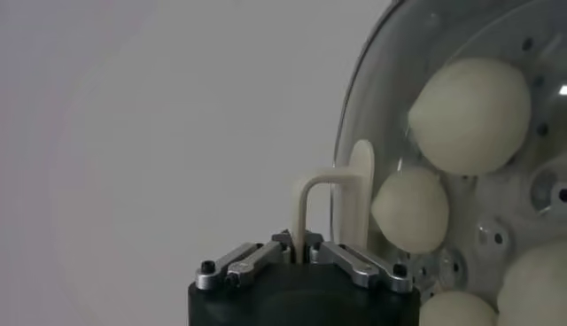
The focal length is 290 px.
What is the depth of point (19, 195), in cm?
42.1
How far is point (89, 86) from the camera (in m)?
0.405
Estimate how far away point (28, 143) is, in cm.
41.0
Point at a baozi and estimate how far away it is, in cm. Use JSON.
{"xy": [469, 115], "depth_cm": 18.4}
